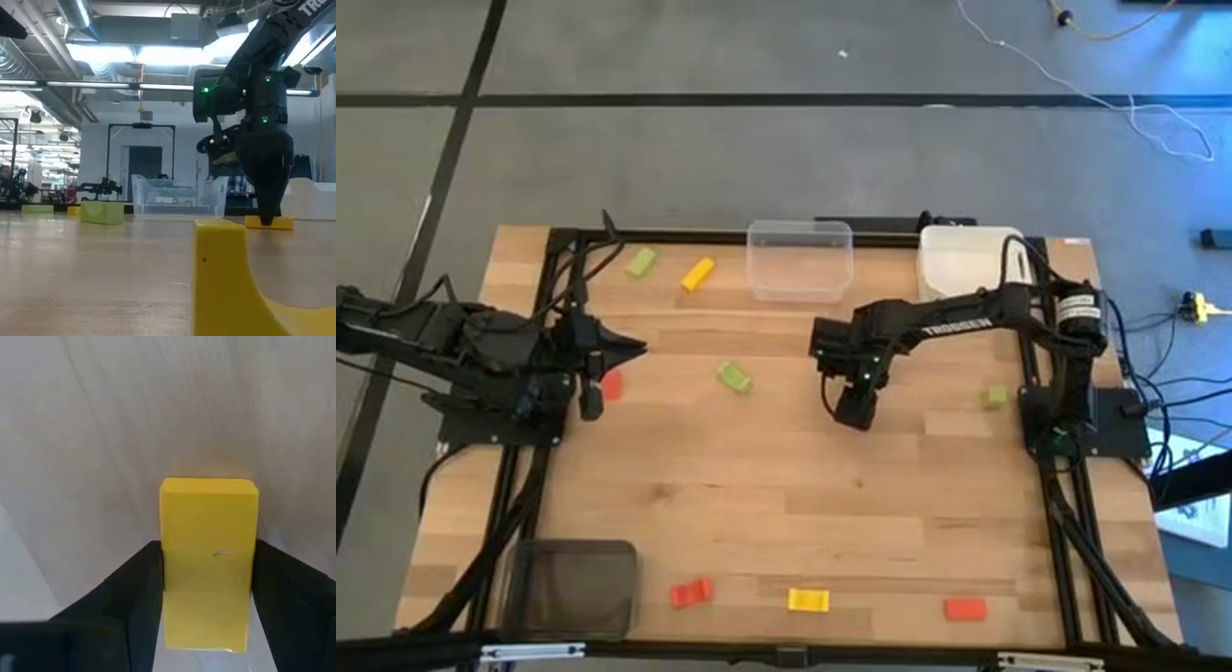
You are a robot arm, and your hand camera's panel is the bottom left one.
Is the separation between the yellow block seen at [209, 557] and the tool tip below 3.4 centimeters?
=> yep
